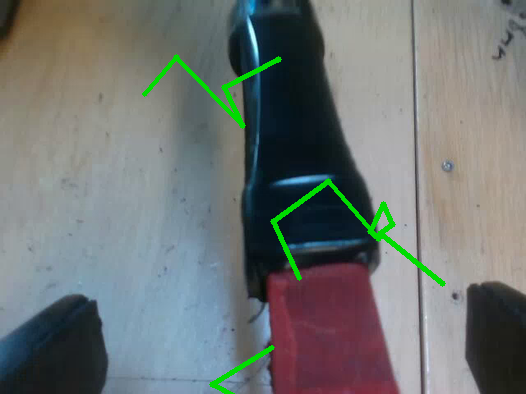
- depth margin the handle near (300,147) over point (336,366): 2cm.
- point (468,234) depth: 26cm.
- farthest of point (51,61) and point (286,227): Point (51,61).
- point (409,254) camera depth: 25cm.
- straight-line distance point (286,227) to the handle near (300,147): 2cm.
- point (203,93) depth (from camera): 28cm.
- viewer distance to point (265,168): 10cm.
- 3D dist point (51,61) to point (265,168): 23cm.
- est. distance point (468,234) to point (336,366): 20cm.
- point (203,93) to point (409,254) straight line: 14cm.
